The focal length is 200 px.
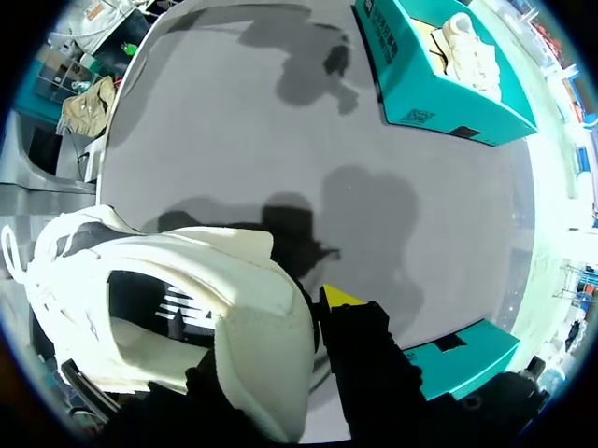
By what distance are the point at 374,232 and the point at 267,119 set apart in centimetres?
23.0

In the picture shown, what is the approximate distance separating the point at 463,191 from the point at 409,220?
135 millimetres

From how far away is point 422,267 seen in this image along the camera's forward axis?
0.270 m

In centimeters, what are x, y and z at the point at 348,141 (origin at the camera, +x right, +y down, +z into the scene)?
(6.6, -10.7, 26.9)

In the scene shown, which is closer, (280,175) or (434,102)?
(434,102)

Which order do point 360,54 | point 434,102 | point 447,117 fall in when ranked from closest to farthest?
1. point 434,102
2. point 447,117
3. point 360,54

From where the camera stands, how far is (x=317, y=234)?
0.272 meters

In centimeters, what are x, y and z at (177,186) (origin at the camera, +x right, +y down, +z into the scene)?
(-20.7, -4.7, 27.5)

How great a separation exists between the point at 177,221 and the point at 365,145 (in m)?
0.318

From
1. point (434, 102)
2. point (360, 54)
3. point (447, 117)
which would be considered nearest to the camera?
point (434, 102)

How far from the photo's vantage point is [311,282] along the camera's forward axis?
273 millimetres

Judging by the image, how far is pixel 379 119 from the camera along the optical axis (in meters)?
0.267

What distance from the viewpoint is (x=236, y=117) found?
271 millimetres

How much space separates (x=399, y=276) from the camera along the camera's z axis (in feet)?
0.888

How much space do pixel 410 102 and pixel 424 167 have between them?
0.376 ft

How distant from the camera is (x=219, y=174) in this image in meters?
0.273

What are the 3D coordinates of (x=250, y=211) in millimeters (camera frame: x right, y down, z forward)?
(-74, -5, 273)

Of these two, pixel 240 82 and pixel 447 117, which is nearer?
pixel 447 117

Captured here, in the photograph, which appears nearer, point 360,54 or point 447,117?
point 447,117

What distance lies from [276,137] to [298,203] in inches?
4.03

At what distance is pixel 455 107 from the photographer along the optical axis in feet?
0.566

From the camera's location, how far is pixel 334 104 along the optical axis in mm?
268

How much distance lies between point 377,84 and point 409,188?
0.604ft
